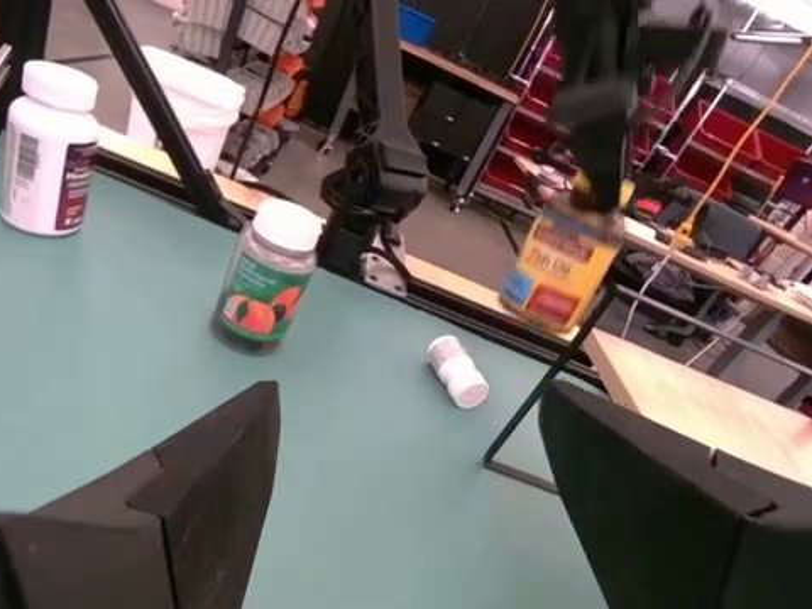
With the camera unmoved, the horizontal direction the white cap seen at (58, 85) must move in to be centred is right.
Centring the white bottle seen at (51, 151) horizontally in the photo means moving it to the right.
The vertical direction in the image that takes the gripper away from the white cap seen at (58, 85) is down.
